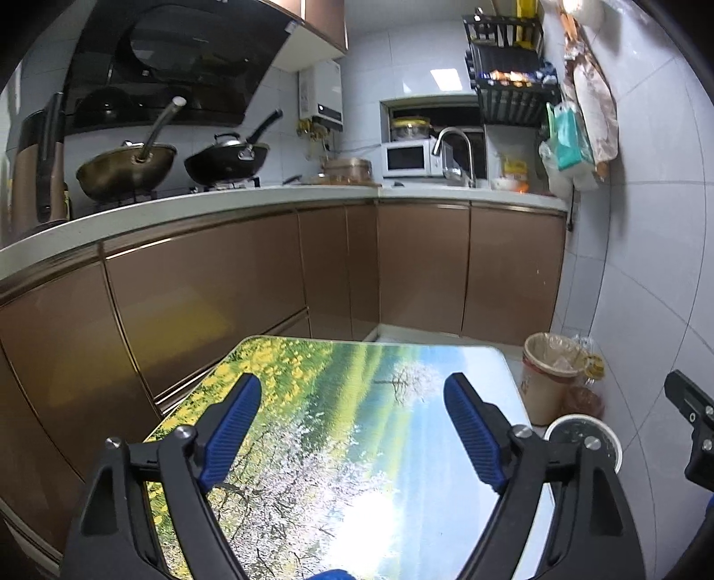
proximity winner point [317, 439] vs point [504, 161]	point [317, 439]
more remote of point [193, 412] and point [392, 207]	point [392, 207]
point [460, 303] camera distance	126.3 cm
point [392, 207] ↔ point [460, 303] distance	56.9 cm
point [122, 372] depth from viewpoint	37.5 cm
